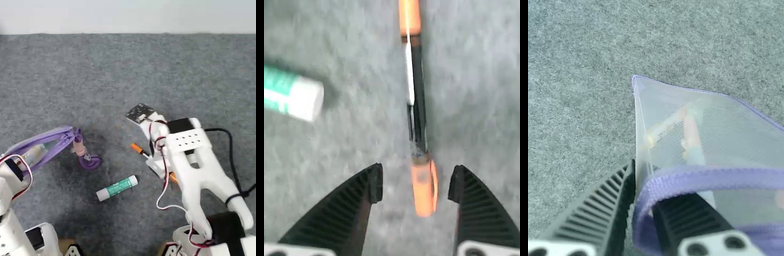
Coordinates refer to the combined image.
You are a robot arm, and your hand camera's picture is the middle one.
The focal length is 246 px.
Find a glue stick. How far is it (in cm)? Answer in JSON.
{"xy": [276, 93], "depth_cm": 12.5}
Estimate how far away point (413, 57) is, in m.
0.131
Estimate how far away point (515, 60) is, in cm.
14.0
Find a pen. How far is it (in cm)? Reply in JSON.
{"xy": [416, 109], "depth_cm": 14.2}
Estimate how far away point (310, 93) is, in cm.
12.8
